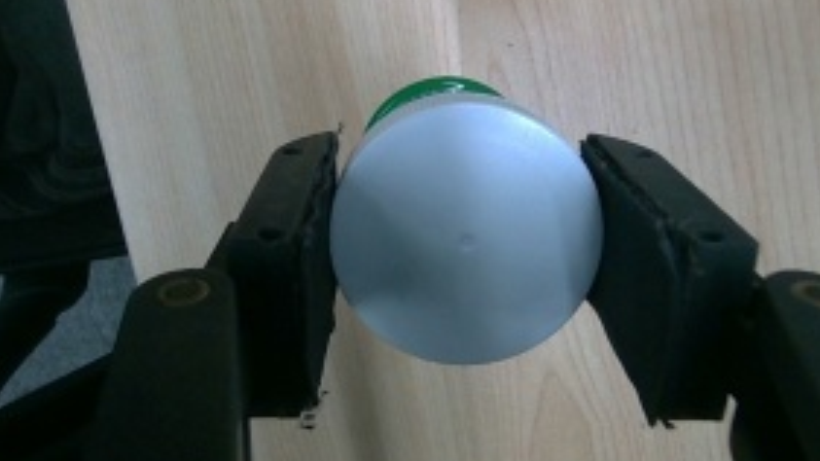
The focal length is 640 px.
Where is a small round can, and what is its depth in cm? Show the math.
Position in the image: (468, 217)
Opposite edges: (349, 166), (585, 293)
Apparent size = √((585 - 349)² + (293 - 166)²) = 268 px
Physical size ≈ 3.8 cm
Depth = focal length · physical size / apparent size = 640 · 3.8 / 268 = 9.1 cm
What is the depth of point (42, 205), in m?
0.357
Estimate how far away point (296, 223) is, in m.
0.076
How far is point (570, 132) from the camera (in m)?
0.210
